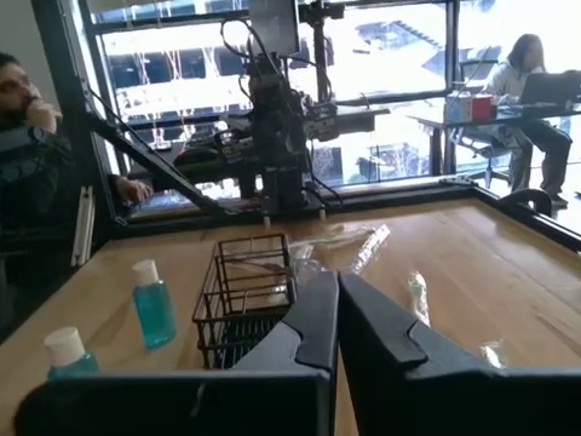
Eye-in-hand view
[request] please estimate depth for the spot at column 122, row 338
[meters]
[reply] 0.438 m
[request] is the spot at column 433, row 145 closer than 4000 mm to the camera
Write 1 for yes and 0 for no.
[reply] 1
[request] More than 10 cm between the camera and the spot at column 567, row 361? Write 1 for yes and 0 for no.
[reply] 1
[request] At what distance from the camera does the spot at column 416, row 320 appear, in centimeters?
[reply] 7.3 cm
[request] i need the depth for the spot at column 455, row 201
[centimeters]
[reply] 75.5 cm
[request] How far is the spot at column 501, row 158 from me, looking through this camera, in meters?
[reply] 3.306 m
